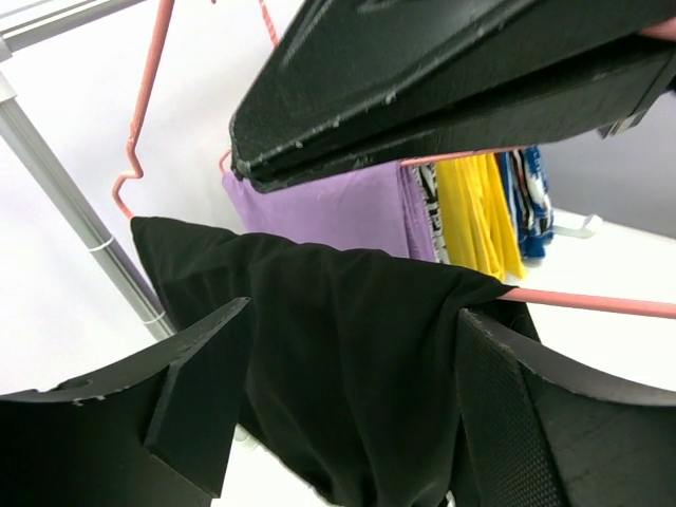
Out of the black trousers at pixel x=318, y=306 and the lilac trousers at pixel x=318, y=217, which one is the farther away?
lilac trousers
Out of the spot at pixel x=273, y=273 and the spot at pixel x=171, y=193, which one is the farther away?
spot at pixel x=171, y=193
